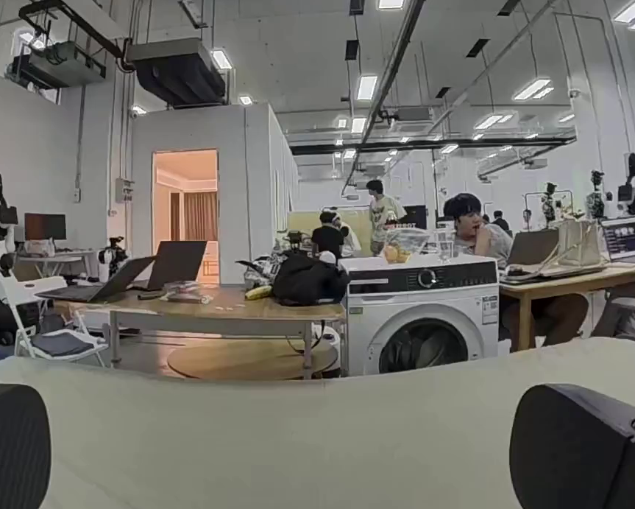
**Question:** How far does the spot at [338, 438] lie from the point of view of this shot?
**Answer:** I'd say 2.6 feet.

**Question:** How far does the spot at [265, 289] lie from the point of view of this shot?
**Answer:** I'd say 5.2 feet.

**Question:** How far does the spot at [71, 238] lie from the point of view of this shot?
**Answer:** I'd say 18.1 feet.

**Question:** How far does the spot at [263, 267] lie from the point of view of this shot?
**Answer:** I'd say 5.7 feet.

